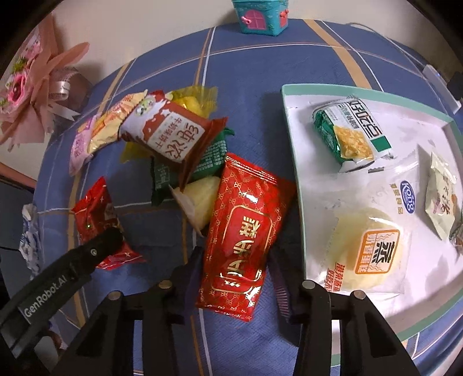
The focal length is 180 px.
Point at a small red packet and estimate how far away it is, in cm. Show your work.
Pixel: (253, 201)
Endpoints: (209, 228), (270, 246)
Span in the image = sqrt((270 - 209)^2 + (246 - 228)^2) = 64 px
Physical span: about 4.4 cm
Depth = focal length * physical span / span in the image = 180 * 4.4 / 64 = 12.4 cm
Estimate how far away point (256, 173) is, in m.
0.126
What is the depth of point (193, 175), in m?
0.129
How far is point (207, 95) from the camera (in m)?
0.152
